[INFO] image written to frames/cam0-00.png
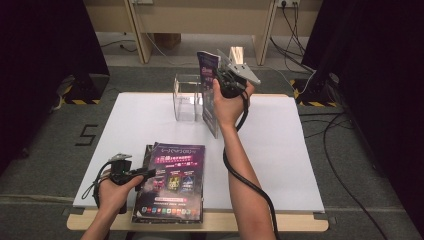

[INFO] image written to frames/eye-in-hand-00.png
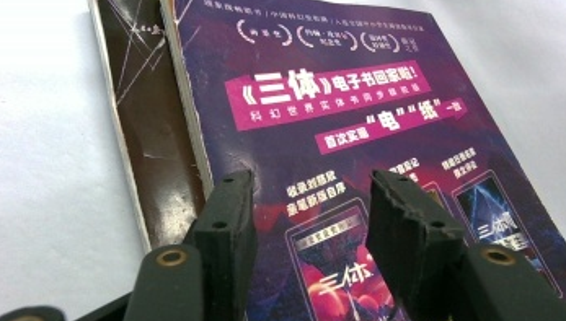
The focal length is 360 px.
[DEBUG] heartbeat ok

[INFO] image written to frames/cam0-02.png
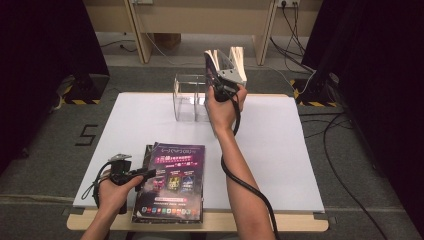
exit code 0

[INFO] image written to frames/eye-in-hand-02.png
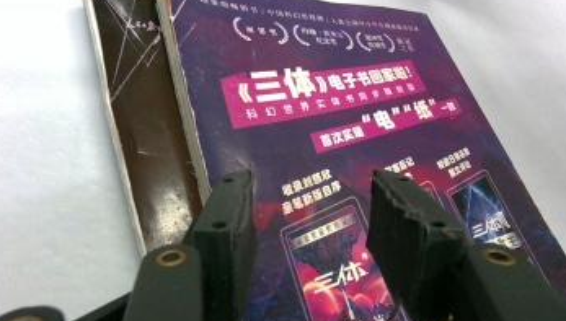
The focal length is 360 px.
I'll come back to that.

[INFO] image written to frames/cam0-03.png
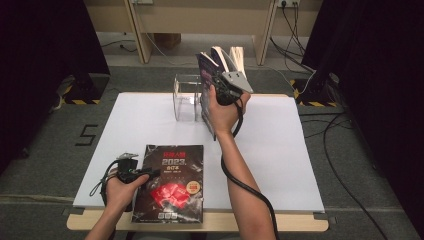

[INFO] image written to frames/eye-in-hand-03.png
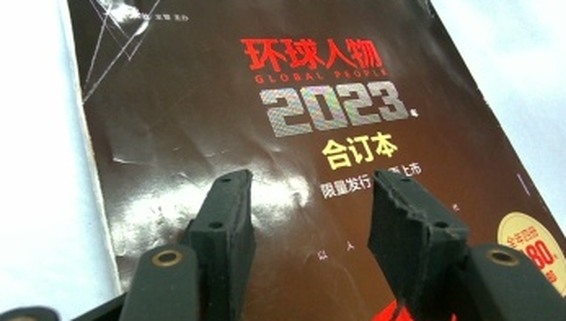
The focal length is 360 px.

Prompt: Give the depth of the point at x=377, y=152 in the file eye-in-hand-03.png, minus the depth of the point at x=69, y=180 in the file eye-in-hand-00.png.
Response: 3.9 cm

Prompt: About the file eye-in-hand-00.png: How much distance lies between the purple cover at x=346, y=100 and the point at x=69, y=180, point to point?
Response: 12.5 cm

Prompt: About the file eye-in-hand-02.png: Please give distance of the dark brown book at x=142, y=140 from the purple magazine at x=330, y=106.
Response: 8.6 cm

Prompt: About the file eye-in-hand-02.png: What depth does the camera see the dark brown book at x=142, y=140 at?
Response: 13.3 cm

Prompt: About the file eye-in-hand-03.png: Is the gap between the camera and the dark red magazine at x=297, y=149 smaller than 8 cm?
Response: no

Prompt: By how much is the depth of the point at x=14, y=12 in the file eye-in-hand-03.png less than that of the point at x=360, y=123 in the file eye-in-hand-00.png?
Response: 4.4 cm

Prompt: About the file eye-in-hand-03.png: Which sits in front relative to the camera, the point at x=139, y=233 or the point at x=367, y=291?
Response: the point at x=139, y=233

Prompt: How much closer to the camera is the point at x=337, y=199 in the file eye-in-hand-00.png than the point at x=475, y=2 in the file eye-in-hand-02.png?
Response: 18.1 cm

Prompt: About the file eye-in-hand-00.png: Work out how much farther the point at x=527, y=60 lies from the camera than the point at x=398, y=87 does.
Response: 11.1 cm

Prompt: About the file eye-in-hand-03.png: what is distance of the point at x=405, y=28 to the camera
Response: 21.4 cm

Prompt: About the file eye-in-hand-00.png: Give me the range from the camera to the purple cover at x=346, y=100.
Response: 17.7 cm

